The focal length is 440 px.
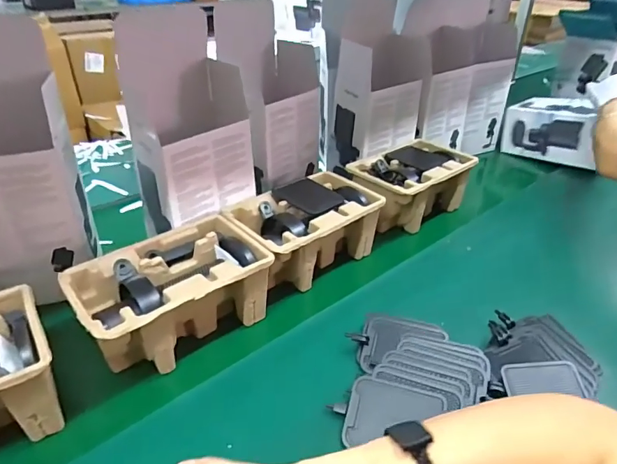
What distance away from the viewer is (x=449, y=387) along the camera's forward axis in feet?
1.568

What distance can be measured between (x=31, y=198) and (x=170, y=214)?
172mm

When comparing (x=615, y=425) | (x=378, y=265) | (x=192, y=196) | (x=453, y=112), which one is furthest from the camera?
(x=453, y=112)

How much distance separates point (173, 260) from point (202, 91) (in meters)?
0.282

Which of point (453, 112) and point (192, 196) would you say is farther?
point (453, 112)

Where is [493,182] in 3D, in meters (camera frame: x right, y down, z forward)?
(0.503, -0.136, 1.184)

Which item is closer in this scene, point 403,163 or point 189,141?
point 189,141

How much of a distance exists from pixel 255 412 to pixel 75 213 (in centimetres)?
36.3

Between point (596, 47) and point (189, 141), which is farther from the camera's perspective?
point (596, 47)

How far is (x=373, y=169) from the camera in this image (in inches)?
31.78

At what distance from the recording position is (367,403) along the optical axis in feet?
1.536

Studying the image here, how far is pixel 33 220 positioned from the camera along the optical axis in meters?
0.572

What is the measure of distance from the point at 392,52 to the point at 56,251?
719 millimetres

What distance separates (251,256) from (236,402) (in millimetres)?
186

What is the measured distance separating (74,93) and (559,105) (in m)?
1.763

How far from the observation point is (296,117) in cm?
75.3

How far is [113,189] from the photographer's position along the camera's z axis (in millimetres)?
924

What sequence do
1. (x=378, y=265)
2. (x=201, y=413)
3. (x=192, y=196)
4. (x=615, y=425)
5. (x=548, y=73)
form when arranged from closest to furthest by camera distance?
1. (x=615, y=425)
2. (x=201, y=413)
3. (x=192, y=196)
4. (x=378, y=265)
5. (x=548, y=73)

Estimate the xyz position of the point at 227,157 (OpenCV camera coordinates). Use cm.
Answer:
(-11.9, -10.9, 63.7)

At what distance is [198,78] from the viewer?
684 mm

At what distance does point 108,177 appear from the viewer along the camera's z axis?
0.980m

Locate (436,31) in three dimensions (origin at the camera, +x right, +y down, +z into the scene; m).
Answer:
(0.294, -0.459, 1.001)

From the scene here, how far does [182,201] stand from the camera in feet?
1.985
